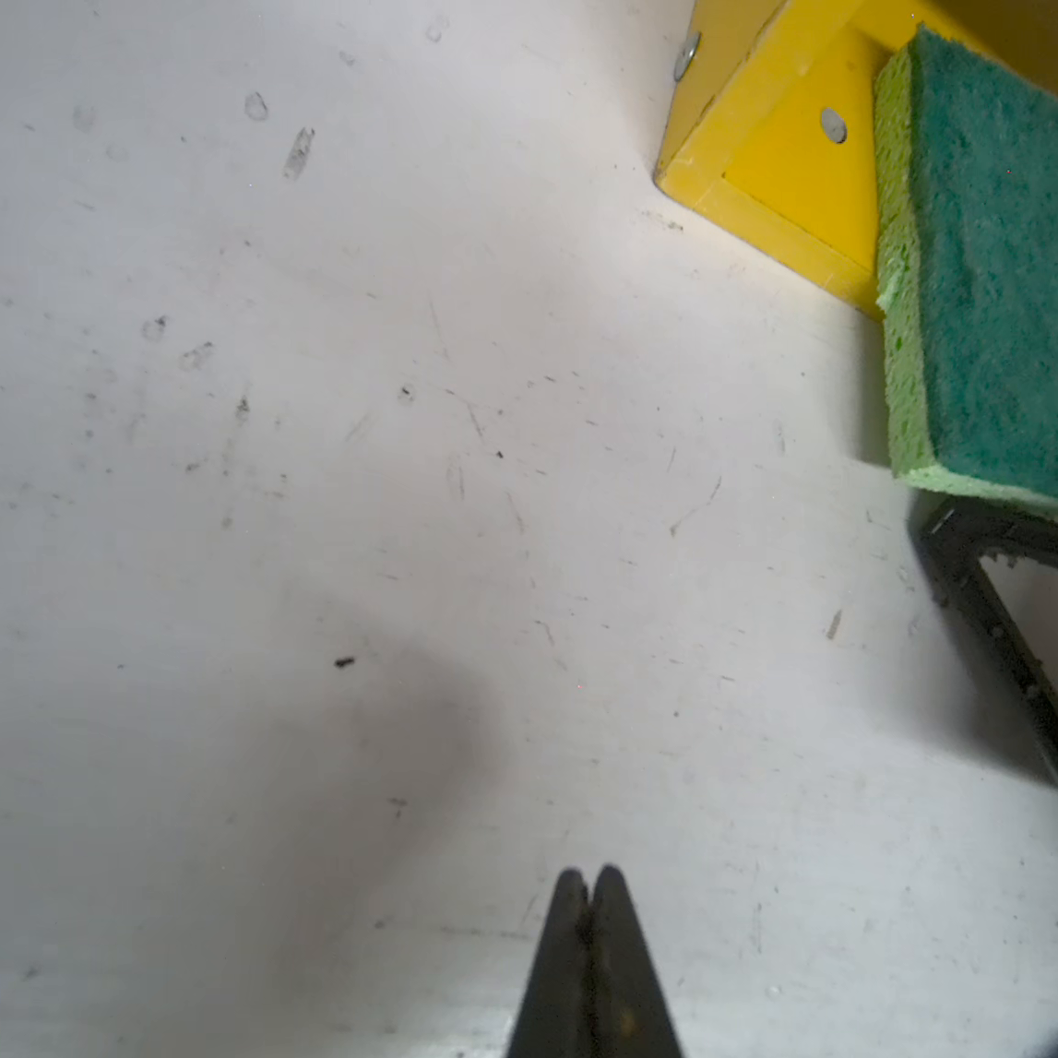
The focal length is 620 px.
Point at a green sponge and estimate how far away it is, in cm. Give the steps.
Pixel: (992, 263)
Opposite edges: (979, 57), (1006, 499)
Apparent size = √((1006 - 979)² + (499 - 57)²) = 443 px
Physical size ≈ 11.7 cm
Depth = focal length · physical size / apparent size = 620 · 11.7 / 443 = 16.4 cm
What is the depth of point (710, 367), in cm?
15.8
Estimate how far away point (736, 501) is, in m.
0.155
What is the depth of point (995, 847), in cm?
17.2
